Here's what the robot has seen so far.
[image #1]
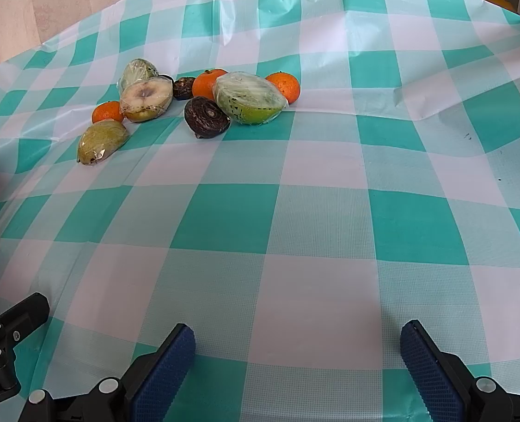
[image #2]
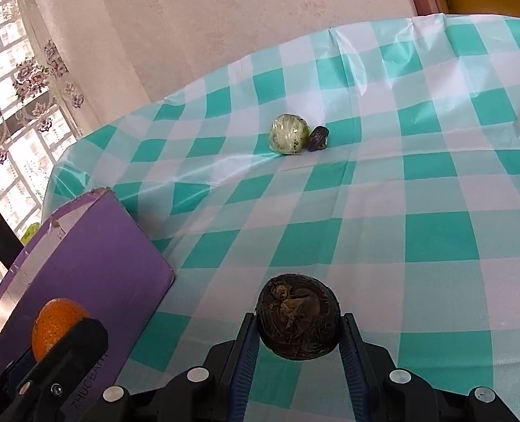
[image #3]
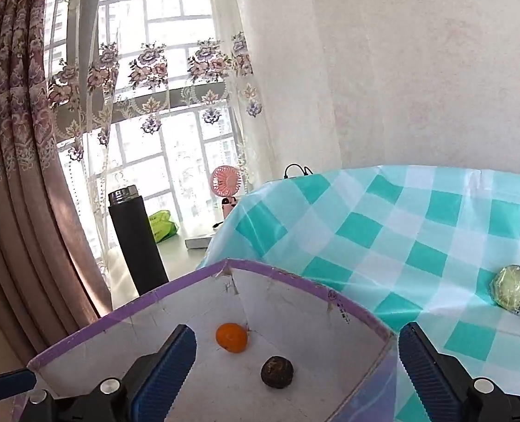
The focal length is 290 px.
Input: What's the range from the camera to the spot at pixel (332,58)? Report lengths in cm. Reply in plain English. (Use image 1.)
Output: The estimated depth of the spot at pixel (332,58) from the camera is 29.5cm.
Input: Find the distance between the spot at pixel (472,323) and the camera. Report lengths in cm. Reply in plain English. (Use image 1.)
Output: The range from the camera to the spot at pixel (472,323) is 10.0cm.
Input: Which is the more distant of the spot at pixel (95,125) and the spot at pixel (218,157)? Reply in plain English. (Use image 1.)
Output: Between the spot at pixel (95,125) and the spot at pixel (218,157), the more distant from the lens is the spot at pixel (95,125).
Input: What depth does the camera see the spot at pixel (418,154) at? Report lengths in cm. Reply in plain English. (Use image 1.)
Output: From where the picture was taken, the spot at pixel (418,154) is about 19.8cm away.
